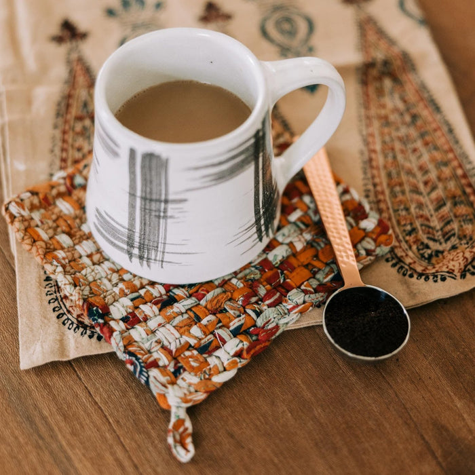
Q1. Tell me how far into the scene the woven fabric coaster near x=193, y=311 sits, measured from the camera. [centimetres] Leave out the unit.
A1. 44.7

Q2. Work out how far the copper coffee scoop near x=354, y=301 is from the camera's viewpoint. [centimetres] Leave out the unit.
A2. 44.9

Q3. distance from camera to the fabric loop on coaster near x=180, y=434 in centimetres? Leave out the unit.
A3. 41.7

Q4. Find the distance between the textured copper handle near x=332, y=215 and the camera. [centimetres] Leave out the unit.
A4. 47.8

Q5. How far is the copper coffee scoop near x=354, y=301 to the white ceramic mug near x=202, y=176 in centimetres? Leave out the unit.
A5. 11.2

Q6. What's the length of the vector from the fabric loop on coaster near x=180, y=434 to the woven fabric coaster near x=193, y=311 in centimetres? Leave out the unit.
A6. 6.5

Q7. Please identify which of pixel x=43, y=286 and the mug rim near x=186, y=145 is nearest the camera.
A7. mug rim near x=186, y=145

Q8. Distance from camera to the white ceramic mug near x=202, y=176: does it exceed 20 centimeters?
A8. yes

